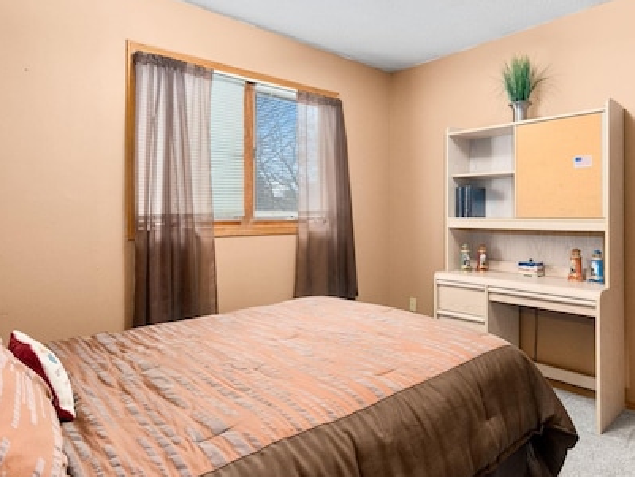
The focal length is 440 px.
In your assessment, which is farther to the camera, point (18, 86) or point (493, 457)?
point (18, 86)

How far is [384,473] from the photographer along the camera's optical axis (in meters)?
1.21

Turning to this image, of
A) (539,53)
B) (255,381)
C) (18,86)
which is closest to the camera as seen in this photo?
(255,381)

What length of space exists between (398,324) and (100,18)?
7.95ft

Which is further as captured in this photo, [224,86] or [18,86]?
[224,86]

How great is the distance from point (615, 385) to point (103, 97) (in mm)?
3466

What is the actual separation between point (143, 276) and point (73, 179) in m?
0.67

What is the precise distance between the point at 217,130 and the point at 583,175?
2423 mm

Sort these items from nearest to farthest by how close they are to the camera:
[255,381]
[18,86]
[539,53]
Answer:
[255,381]
[18,86]
[539,53]

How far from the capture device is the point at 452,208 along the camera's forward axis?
3394mm

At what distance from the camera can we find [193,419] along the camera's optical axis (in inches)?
47.9

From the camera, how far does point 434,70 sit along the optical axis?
3.79 m

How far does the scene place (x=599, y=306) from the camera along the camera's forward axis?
2.37 m

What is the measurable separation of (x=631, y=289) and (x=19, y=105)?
3.68m

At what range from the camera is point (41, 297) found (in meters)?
2.55

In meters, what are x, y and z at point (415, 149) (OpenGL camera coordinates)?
(0.91, 0.81, -3.97)

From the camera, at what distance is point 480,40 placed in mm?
3356

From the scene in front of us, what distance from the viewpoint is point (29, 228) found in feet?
8.20

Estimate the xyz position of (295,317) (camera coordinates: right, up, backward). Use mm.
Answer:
(-102, -396, -2274)

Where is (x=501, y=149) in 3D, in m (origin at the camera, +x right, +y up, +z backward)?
(1.44, 0.69, -3.34)

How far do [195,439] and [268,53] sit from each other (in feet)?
9.58

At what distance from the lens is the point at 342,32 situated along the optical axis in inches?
130
